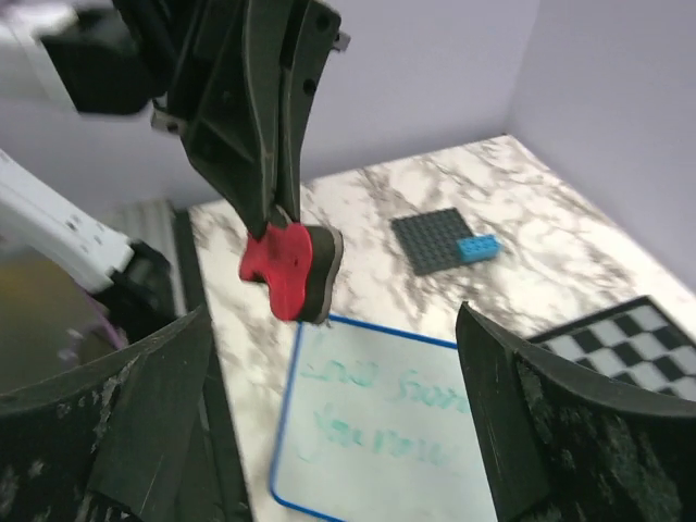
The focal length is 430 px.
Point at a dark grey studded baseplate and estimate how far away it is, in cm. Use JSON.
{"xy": [429, 236], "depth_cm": 73.0}
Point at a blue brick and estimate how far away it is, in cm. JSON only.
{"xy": [476, 249], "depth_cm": 68.2}
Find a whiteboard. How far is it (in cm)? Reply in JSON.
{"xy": [377, 445], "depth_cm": 42.5}
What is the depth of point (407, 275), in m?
0.683
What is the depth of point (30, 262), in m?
0.693
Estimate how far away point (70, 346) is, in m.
0.590
